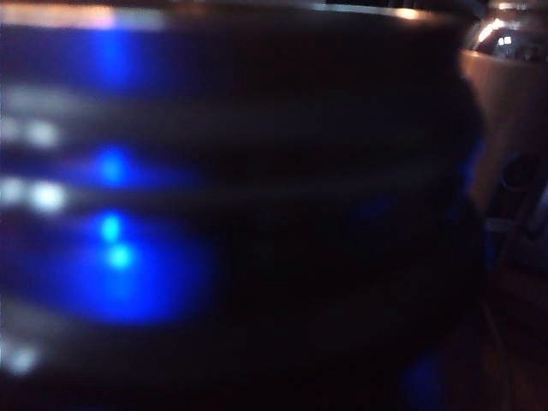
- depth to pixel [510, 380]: 24.0 cm
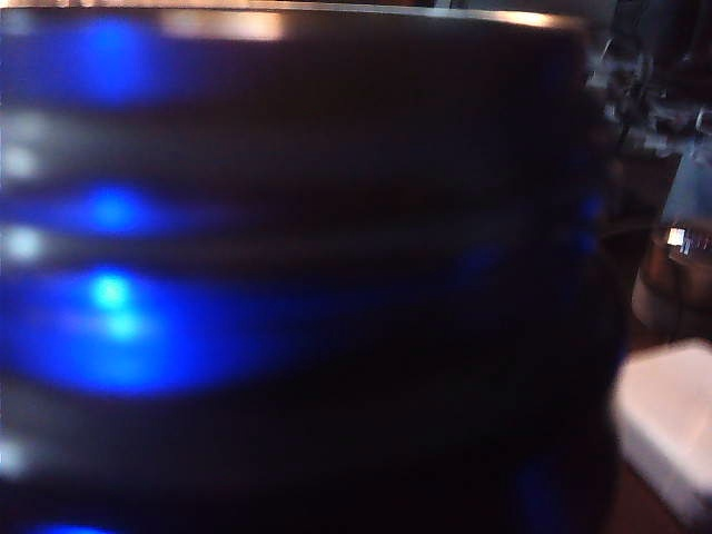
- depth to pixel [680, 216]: 38.8 cm
